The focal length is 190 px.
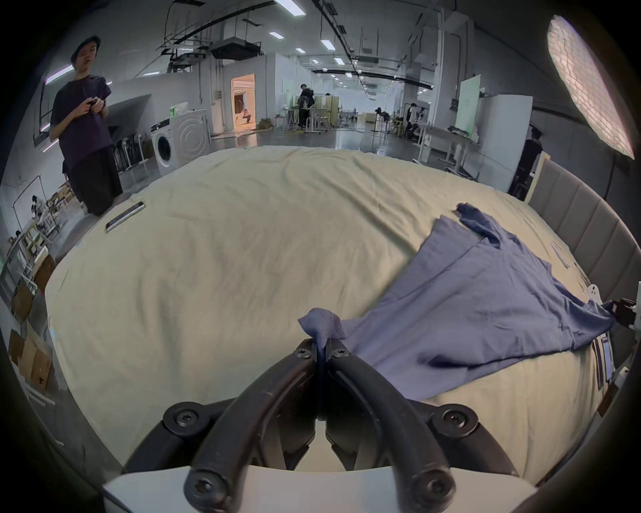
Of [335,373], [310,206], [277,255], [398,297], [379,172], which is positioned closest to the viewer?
[335,373]

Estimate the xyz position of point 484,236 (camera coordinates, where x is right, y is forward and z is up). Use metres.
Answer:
(0.375, 0.330, 0.047)

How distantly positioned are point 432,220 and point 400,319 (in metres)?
0.275

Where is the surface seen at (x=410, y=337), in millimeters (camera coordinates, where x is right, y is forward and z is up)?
(93, 172, -83)

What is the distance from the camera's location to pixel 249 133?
4835 mm

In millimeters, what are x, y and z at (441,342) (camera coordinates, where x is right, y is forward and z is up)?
(127, 161, -90)

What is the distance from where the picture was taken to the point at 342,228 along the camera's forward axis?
316 mm

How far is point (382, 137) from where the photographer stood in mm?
4694

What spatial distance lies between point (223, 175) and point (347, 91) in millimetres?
7154

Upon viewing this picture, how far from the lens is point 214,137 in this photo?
4.924 m

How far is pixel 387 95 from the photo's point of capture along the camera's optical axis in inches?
185.40

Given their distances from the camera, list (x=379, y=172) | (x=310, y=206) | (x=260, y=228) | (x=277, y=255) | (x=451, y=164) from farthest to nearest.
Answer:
(x=451, y=164) → (x=379, y=172) → (x=310, y=206) → (x=260, y=228) → (x=277, y=255)

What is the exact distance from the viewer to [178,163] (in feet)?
5.407

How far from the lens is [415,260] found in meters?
0.262

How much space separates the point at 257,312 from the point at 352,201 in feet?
0.983

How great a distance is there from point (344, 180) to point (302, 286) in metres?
0.366

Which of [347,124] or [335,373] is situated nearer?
[335,373]

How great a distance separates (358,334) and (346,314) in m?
0.029

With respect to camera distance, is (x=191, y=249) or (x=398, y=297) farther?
(x=191, y=249)

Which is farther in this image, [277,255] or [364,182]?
[364,182]

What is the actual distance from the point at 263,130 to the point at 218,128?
1.984 metres

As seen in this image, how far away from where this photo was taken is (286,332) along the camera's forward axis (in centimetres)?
18.3

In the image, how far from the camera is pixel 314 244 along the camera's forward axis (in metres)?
0.284
